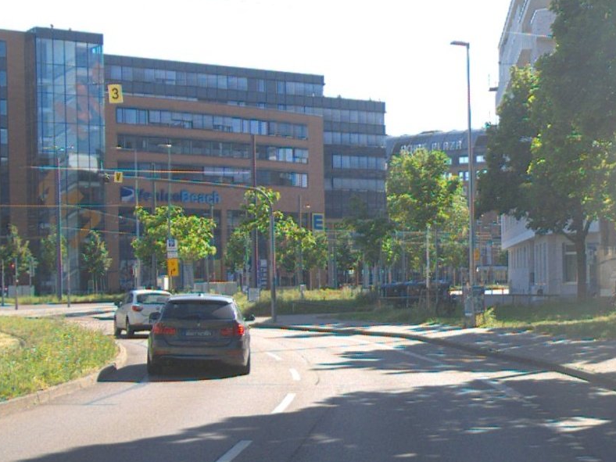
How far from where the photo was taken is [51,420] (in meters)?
14.4

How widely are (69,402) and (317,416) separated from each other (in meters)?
3.68

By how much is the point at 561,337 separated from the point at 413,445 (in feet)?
65.6

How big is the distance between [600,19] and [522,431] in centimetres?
997

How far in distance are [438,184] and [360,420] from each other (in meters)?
33.6

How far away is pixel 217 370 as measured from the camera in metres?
23.6

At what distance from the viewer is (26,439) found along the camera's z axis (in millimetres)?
12623

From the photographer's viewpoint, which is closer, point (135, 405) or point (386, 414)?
point (386, 414)

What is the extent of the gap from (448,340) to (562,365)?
403 inches

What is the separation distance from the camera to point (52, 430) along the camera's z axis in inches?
531

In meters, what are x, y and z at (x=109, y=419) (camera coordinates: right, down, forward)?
(-2.25, 2.04, 14.63)

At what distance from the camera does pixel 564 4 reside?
73.4 feet

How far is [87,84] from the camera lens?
2965 centimetres

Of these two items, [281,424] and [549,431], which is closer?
[549,431]

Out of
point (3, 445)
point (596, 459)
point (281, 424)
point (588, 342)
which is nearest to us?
point (596, 459)

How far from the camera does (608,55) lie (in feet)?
70.4

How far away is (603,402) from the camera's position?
54.2 feet

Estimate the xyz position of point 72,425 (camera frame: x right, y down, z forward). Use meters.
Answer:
(-2.53, 2.01, 13.96)

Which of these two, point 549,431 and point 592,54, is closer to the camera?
point 549,431

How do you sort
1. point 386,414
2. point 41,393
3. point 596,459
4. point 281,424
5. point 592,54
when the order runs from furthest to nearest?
point 592,54 → point 41,393 → point 386,414 → point 281,424 → point 596,459

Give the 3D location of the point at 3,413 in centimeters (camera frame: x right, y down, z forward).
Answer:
(-356, 205, 1528)

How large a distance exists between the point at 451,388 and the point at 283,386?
8.47 ft

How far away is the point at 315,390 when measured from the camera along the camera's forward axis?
1861 centimetres
